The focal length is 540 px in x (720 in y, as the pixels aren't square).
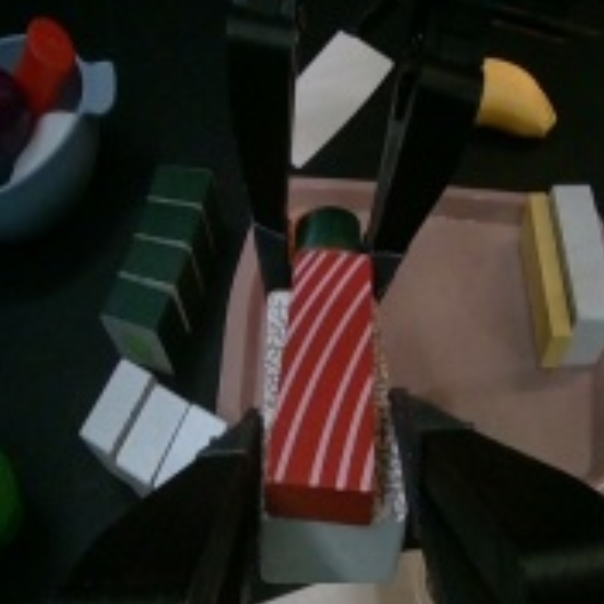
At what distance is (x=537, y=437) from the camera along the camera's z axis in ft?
0.93

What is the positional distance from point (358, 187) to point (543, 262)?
12.5cm

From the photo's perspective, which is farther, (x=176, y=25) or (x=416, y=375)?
(x=176, y=25)

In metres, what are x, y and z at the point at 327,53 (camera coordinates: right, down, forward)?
(0.021, -0.151, 0.442)

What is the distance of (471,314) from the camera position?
32.0 centimetres

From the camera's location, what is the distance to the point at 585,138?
378mm

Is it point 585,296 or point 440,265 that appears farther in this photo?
point 440,265

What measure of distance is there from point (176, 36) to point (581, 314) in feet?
1.20

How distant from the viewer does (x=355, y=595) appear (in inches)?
8.91

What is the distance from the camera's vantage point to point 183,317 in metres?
0.32

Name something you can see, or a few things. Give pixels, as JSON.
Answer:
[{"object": "sushi", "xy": [324, 379]}]

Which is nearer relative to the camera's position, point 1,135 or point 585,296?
point 585,296

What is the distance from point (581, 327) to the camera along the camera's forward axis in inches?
10.58

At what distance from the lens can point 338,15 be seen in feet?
1.52

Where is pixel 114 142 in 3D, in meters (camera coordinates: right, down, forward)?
(-0.144, -0.092, 0.422)

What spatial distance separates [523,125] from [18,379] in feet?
1.16

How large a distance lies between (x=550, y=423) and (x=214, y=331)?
0.654 feet

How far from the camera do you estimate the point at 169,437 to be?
26.3 centimetres
